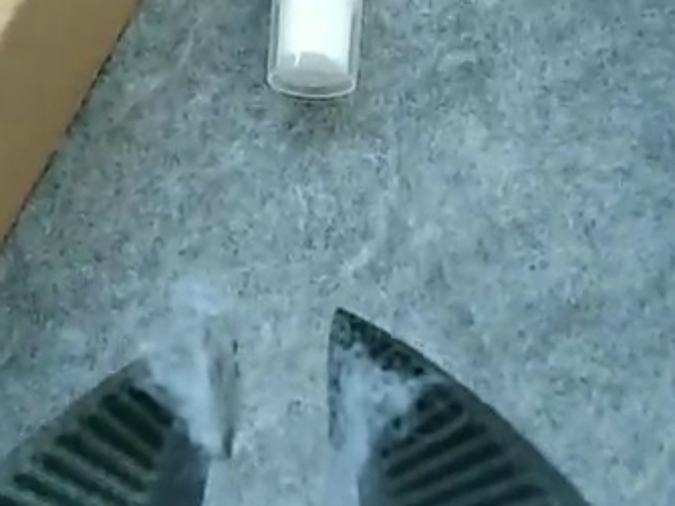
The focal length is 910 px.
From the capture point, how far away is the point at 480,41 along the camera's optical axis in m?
0.18

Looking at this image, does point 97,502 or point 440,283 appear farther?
point 440,283

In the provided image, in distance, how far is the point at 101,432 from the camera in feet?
0.32

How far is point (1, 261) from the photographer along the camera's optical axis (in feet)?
0.61

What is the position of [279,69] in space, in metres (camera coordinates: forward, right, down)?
(0.175, -0.011, -0.036)

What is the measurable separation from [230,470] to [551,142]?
0.287ft

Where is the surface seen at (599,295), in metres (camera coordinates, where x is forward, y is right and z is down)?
(0.172, 0.048, 0.008)

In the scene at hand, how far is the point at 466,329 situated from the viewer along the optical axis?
0.568ft

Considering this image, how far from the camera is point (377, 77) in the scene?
7.30 inches

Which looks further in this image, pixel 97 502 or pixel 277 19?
pixel 277 19

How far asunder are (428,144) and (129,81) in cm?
6.5

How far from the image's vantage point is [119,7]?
0.608 feet

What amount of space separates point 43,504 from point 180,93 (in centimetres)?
11.7

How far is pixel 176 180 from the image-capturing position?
185 millimetres

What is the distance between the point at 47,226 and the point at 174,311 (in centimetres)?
3.3

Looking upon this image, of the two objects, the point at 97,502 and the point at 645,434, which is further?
the point at 645,434

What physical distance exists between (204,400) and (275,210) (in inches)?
3.18

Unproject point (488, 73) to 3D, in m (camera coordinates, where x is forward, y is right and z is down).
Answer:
(0.183, 0.030, -0.036)

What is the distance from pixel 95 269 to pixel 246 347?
0.117 ft

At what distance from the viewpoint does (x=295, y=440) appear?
17.2 centimetres

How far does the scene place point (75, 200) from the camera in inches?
7.34
